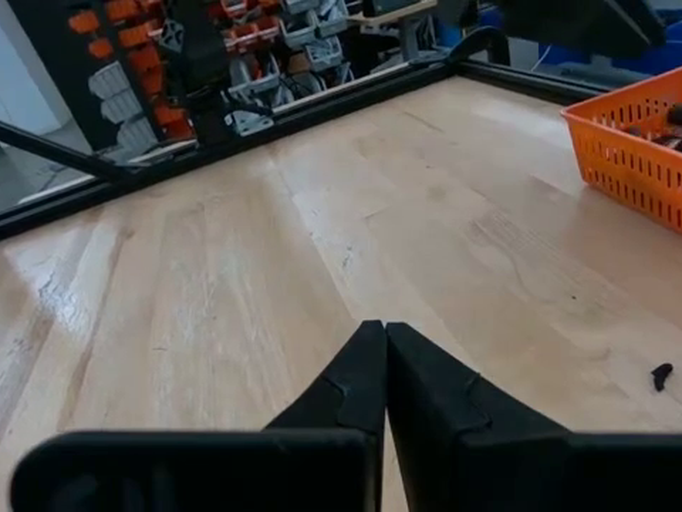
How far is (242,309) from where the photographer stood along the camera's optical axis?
33.8cm

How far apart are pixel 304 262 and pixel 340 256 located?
0.029 m

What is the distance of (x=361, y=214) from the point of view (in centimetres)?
41.2

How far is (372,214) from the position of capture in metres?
0.406

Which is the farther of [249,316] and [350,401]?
[249,316]

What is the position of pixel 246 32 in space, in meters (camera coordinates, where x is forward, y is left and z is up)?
(1.948, 0.398, 0.941)

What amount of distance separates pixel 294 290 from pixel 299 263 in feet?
0.116

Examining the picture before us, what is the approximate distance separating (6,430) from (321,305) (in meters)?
0.218

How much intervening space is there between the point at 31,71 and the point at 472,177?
4.411 metres

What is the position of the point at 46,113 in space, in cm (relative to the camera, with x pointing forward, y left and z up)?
(380.3, 244.9, 118.5)

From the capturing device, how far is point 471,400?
67mm

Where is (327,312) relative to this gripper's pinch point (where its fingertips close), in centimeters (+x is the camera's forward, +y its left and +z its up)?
(20.0, 1.8, -1.8)

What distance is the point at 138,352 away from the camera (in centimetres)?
32.7

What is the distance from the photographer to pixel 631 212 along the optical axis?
0.313m

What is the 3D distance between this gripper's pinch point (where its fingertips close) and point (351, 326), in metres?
0.183

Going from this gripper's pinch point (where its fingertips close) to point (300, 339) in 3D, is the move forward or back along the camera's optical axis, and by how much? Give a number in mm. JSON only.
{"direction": "forward", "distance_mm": 184}

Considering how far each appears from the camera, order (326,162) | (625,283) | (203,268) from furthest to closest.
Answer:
1. (326,162)
2. (203,268)
3. (625,283)

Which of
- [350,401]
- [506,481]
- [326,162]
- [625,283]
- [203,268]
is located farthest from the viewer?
[326,162]

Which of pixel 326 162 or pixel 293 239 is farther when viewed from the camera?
pixel 326 162

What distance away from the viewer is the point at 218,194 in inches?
21.50

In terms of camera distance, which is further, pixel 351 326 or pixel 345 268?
pixel 345 268

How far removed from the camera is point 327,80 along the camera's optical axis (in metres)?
2.045

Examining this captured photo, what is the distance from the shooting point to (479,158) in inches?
17.49

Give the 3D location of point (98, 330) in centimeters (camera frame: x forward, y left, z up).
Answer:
(36.5, 19.3, -5.9)

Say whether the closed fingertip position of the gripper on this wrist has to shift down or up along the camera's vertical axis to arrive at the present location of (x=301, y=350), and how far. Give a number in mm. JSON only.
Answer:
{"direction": "down", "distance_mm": 39}

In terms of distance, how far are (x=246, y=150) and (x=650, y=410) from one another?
1.889ft

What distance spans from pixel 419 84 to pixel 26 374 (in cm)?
60.3
